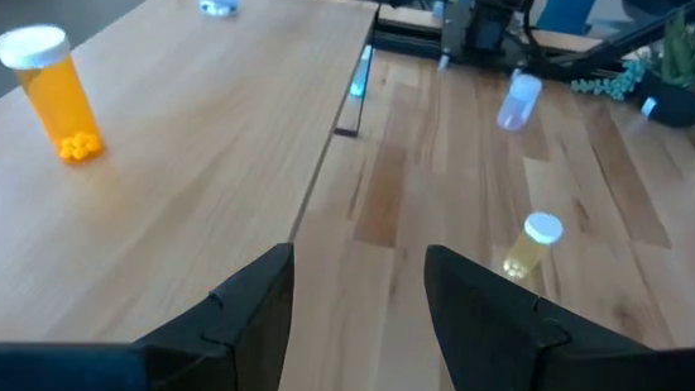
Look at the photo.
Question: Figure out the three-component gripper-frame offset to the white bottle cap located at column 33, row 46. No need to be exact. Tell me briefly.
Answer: Move the gripper 5 inches to the left, 2 inches up and 3 inches forward.

